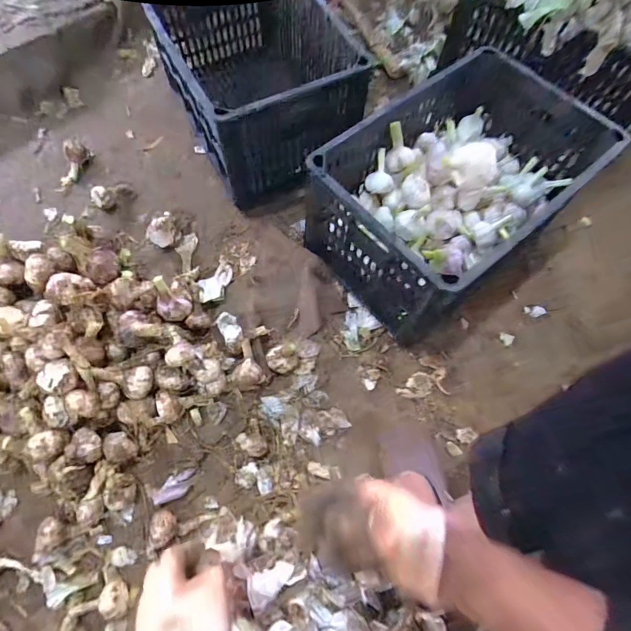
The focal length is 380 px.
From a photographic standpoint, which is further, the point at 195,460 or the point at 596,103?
the point at 596,103

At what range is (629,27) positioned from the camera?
691 millimetres

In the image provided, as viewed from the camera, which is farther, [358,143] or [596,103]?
[596,103]

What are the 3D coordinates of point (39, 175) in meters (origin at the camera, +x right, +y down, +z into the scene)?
(-0.624, -0.316, 0.852)

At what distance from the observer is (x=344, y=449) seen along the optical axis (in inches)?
24.52

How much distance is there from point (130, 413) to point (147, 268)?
11.86 inches

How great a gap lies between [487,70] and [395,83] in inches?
11.35

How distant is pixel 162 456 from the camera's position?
62.0 cm

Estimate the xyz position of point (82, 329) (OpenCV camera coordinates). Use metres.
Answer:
(-0.362, 0.022, 0.585)

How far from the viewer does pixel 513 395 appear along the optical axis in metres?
0.640

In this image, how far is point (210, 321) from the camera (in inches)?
26.51

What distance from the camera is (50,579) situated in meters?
0.540

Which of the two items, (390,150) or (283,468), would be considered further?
(390,150)

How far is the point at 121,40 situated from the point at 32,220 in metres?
0.545

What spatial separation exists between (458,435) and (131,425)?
1.761 feet

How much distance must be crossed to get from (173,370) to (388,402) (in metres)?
0.367

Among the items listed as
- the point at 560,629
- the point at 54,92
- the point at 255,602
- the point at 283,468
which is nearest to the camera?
the point at 560,629

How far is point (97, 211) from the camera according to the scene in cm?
81.4

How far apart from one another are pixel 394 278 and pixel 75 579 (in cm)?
66.0

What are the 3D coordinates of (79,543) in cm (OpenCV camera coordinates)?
(-36.4, 35.1, 57.5)

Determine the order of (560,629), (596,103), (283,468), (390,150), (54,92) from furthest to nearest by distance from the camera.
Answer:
(54,92)
(596,103)
(390,150)
(283,468)
(560,629)

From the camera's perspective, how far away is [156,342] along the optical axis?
25.18 inches

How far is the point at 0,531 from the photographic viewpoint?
22.54 inches
